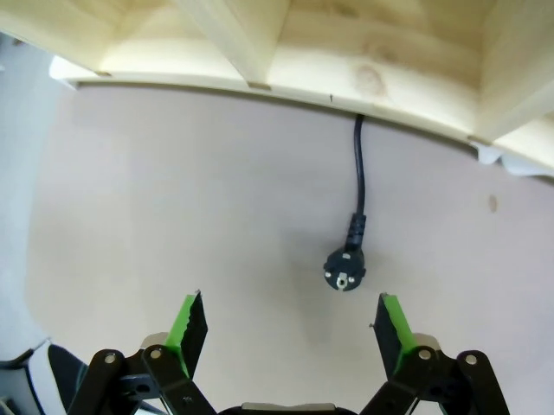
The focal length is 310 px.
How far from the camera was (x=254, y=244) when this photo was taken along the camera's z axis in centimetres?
31.0

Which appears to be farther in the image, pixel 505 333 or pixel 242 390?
pixel 242 390

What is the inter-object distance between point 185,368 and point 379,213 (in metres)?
0.23

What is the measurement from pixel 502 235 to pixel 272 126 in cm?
25.6

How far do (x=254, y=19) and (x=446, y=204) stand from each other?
0.23 meters

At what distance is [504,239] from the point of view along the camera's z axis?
252 mm

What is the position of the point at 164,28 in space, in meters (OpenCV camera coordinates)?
(-0.114, -0.188, 0.262)

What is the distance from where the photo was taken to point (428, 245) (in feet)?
0.89

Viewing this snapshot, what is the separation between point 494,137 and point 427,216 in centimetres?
10.4

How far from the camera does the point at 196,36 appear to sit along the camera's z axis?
0.832ft

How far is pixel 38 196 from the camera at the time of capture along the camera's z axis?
39.3cm

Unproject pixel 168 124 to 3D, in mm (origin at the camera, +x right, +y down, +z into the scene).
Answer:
(-125, -103, 335)

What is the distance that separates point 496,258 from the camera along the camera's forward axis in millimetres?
254

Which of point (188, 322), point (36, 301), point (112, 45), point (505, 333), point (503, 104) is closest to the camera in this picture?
point (188, 322)

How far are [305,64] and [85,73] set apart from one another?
0.903 feet

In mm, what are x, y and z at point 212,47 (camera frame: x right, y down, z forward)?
(-58, -149, 249)

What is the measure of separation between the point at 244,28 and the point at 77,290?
15.57 inches

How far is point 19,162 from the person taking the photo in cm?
41.1

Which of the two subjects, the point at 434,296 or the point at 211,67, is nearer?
the point at 211,67

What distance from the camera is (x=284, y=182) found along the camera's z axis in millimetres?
303

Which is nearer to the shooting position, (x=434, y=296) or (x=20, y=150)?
(x=434, y=296)

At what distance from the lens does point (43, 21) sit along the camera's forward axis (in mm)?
185

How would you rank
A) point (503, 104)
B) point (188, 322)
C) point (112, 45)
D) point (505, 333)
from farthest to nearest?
point (112, 45) → point (505, 333) → point (503, 104) → point (188, 322)
